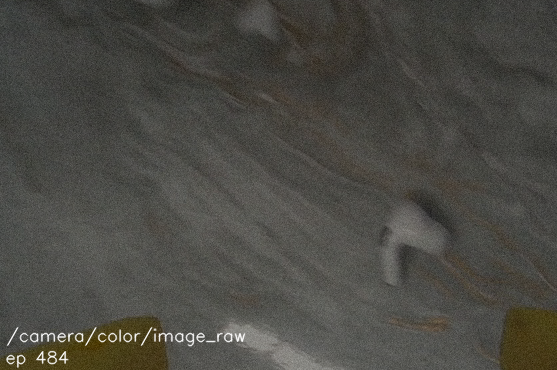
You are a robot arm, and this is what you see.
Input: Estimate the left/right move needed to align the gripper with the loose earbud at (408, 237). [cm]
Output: Right: 2.9 cm.
